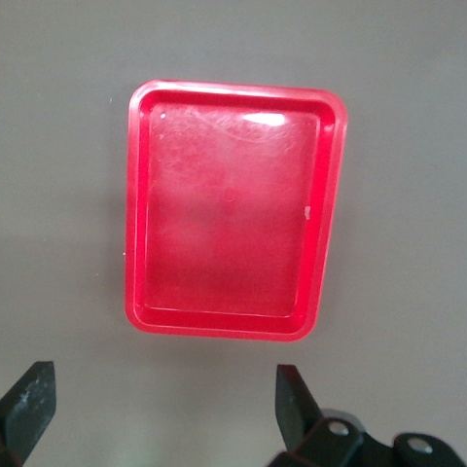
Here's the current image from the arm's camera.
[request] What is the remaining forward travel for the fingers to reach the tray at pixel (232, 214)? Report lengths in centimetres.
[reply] 35.4 cm
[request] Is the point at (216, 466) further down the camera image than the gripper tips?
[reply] yes
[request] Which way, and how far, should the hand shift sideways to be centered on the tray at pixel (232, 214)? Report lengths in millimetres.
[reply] right 65 mm
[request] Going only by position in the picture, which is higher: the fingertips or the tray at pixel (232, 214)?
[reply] the tray at pixel (232, 214)
